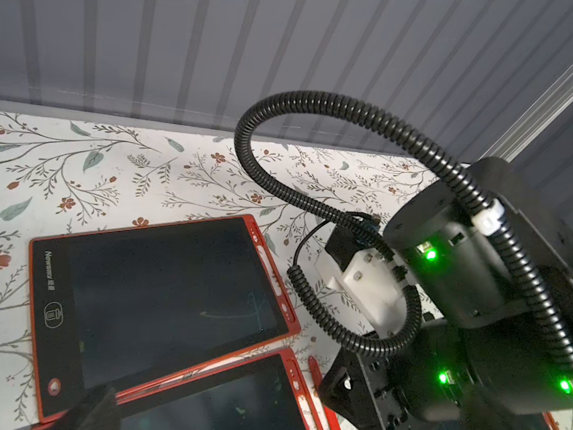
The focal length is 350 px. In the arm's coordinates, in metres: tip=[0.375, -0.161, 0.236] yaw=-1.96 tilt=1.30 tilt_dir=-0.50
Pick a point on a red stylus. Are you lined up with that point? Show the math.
Red stylus: pixel (313, 365)
Going straight down, the gripper lands: below the picture
Error right in the picture ~ 0.114 m
Error up in the picture ~ 0.112 m
Picture right, in the arm's axes = (cos(yaw), sin(yaw)) = (cos(-1.96), sin(-1.96)) = (-0.379, -0.925)
Picture up, in the arm's axes = (-sin(yaw), cos(yaw)) = (0.925, -0.379)
Move = error right * picture right + error up * picture up = 0.114 * (-0.379, -0.925) + 0.112 * (0.925, -0.379) = (0.060, -0.148) m
Target = tip + move = (0.375, -0.161) + (0.060, -0.148) = (0.435, -0.309) m
Length of the move = sqrt(0.060**2 + (-0.148)**2) = 0.160 m
Lined up (within 0.02 m)? 0.160 >= 0.02, so no
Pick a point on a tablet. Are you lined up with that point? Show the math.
Tablet: pixel (159, 299)
Going straight down, the gripper lands: below the picture
Error right in the picture ~ -0.040 m
Error up in the picture ~ 0.142 m
Picture right, in the arm's axes = (cos(yaw), sin(yaw)) = (cos(-1.96), sin(-1.96)) = (-0.379, -0.925)
Picture up, in the arm's axes = (-sin(yaw), cos(yaw)) = (0.925, -0.379)
Move = error right * picture right + error up * picture up = -0.040 * (-0.379, -0.925) + 0.142 * (0.925, -0.379) = (0.147, -0.017) m
Target = tip + move = (0.375, -0.161) + (0.147, -0.017) = (0.522, -0.178) m
Length of the move = sqrt(0.147**2 + (-0.017)**2) = 0.148 m
Lined up (within 0.02 m)? 0.148 >= 0.02, so no
